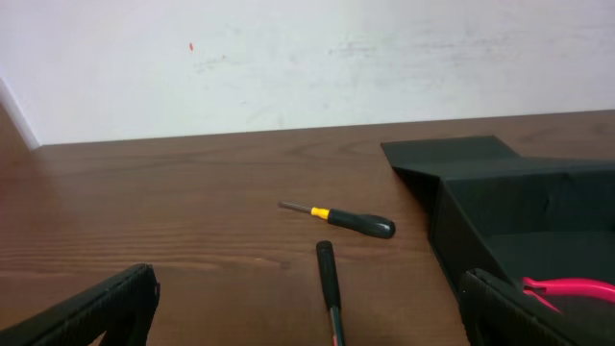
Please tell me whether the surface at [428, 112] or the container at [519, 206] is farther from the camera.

surface at [428, 112]

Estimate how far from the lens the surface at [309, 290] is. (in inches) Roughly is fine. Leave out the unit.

12

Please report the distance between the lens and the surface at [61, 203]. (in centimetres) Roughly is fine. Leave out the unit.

45

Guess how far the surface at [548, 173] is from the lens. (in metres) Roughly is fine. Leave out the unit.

0.30

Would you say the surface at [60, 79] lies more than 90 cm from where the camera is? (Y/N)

N.

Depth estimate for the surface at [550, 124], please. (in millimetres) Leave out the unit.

566

